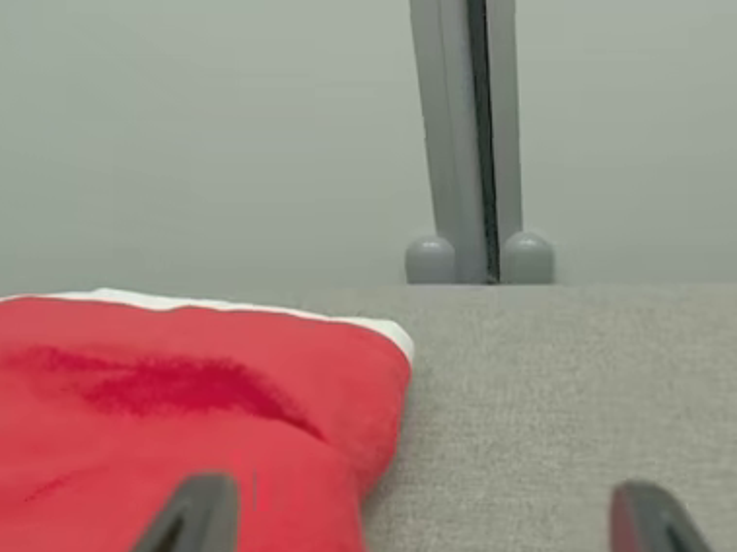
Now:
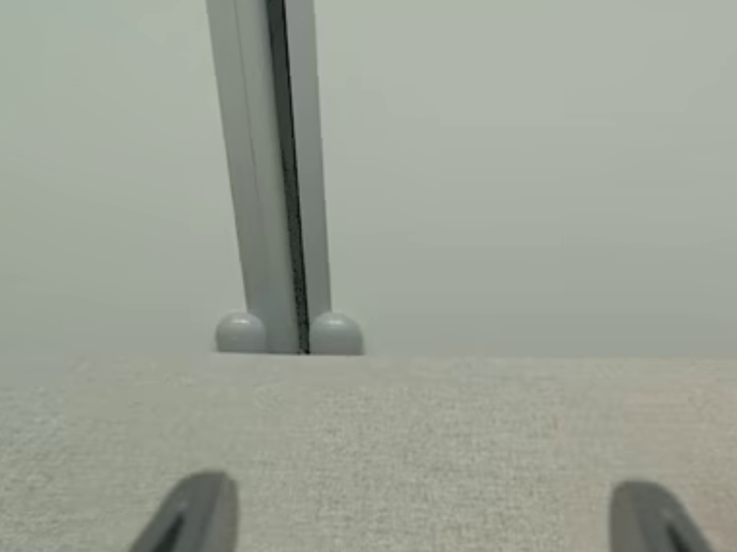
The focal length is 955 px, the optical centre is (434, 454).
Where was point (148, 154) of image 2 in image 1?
[339, 73]
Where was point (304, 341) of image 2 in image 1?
[493, 265]
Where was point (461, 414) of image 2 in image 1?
[706, 347]
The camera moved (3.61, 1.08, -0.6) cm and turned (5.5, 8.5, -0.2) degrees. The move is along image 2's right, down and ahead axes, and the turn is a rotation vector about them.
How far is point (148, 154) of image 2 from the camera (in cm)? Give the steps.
Match in image 1: (339, 73)
Lens distortion: small
Without the rotation = (339, 73) rotated by (-5.5, -8.5, 0.2) degrees = (199, 167)
Shift in x = 199 − 148 = 51 px
Pixels from centre = 199 − 434 = -235 px
Depth = (focal length × move right − pixels from centre × move ahead) / shift = (955 × 3.61 − (-235) × (-0.6)) / 51 = (3447.55 − 141) / 51 = 3306.55 / 51 = 64.8 cm
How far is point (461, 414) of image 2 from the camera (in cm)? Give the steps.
Match in image 1: (706, 347)
Lens distortion: small
Without the rotation = (706, 347) rotated by (-5.5, -8.5, 0.2) degrees = (557, 442)
Shift in x = 557 − 461 = 96 px
Pixels from centre = 557 − 434 = 123 px
Depth = (focal length × move right − pixels from centre × move ahead) / shift = (955 × 3.61 − 123 × (-0.6)) / 96 = (3447.55 − (-73.8)) / 96 = 3521.35 / 96 = 36.7 cm
